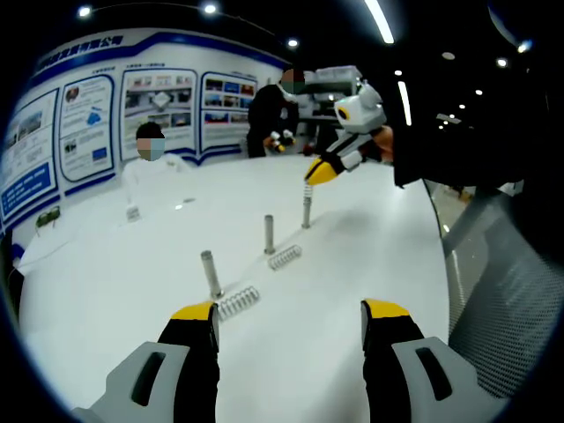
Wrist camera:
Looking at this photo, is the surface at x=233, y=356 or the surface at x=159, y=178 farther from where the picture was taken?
The surface at x=159, y=178
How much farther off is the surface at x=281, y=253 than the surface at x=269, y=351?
4.8 in
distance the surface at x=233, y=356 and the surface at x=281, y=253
6.1 in
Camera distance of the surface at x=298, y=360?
4.9 in
